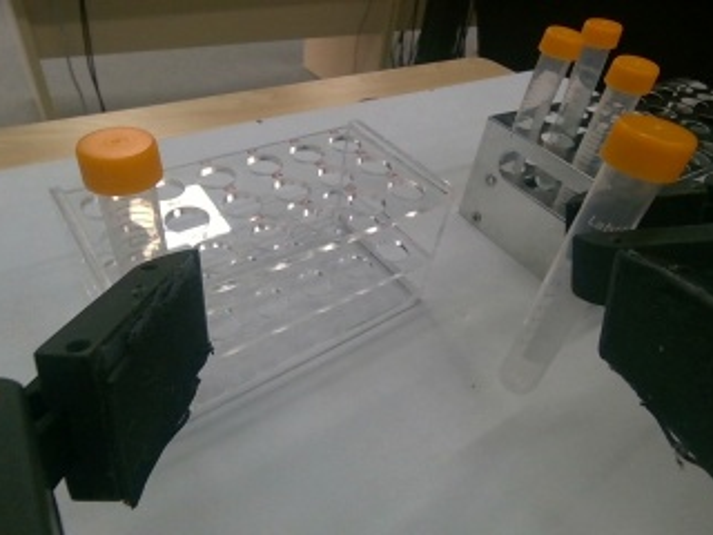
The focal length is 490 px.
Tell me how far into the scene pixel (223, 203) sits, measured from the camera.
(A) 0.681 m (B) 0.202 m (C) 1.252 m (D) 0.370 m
(B) 0.202 m
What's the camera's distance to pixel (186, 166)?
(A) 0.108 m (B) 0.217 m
(B) 0.217 m
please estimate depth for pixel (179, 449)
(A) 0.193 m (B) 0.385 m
(A) 0.193 m
